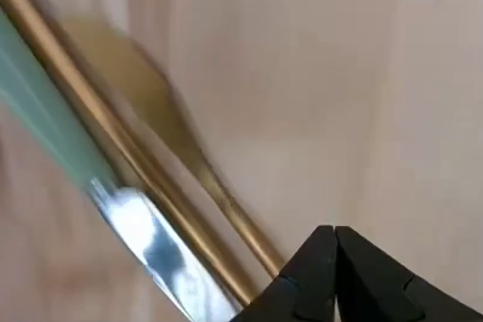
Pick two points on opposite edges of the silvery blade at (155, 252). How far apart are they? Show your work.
True size ≈ 1.9 cm
Opposite edges: (143, 264), (177, 235)
Size in pixels = sqrt((177 - 143)^2 + (264 - 235)^2) = 45 px
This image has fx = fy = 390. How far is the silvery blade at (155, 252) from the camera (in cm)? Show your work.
Distance from the camera = focal length * true size / size in pixels = 390 * 1.9 / 45 = 16.5 cm
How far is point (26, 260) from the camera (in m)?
0.147
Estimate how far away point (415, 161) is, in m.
0.163
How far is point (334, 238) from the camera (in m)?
0.094
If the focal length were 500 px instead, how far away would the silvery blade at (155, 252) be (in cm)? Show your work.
Distance from the camera = focal length * true size / size in pixels = 500 * 1.9 / 45 = 21.1 cm
